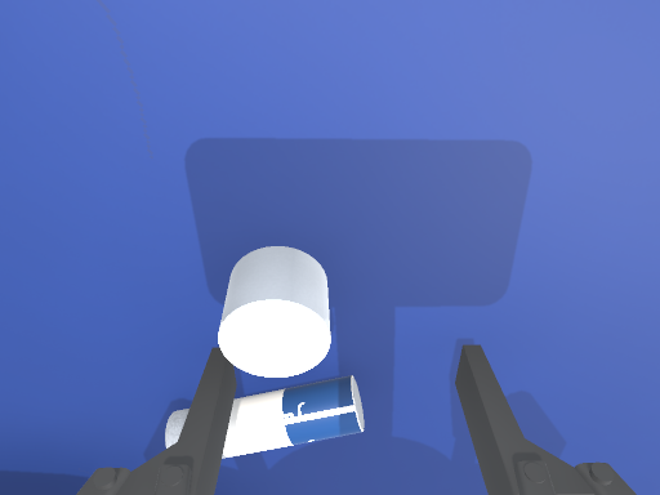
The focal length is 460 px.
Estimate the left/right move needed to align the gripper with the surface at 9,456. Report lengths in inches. Left by 5 in
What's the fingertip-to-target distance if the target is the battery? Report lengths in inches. 1 in
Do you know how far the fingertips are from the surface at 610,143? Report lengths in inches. 4 in
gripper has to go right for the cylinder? No
